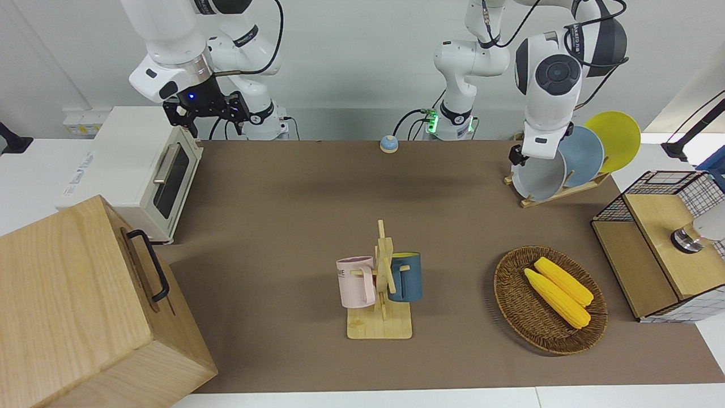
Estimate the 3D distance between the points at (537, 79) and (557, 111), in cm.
7.6
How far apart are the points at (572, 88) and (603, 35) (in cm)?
12.3
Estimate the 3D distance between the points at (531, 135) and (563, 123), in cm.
6.1
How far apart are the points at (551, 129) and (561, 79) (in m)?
0.13
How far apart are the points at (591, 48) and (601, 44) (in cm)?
1.5
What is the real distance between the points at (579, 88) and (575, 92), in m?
0.01
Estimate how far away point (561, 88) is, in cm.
59.3
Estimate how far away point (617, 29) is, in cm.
60.9
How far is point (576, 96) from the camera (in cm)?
61.2
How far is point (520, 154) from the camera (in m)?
0.82
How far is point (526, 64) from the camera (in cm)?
66.2
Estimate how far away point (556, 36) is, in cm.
64.4
